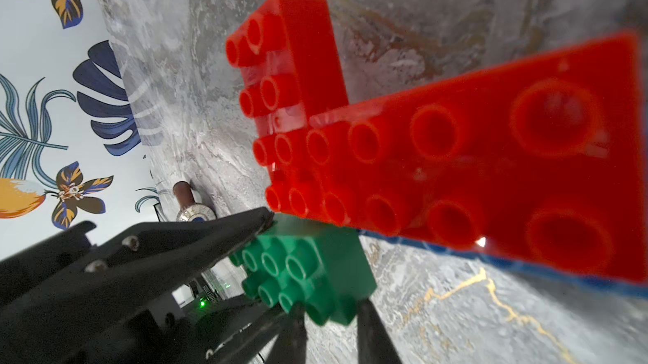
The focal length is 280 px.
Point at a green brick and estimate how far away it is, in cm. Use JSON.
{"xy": [306, 263], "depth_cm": 9.5}
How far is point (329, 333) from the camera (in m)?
0.19
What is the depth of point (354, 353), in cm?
17.7
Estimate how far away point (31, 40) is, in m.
0.43
